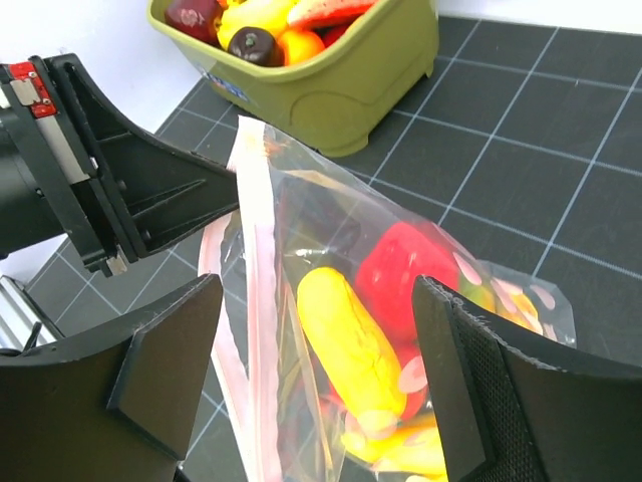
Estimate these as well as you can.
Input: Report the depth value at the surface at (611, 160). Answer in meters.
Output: Maybe 0.407 m.
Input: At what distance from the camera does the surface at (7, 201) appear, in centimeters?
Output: Somewhere near 16.2 cm.
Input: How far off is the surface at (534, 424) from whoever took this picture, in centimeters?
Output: Its depth is about 6.3 cm.
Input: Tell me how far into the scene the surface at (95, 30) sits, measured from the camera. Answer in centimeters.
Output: 61.3 cm.
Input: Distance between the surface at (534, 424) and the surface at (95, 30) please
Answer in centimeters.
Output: The distance is about 76.6 cm.
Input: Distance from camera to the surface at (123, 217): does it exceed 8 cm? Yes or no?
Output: Yes.
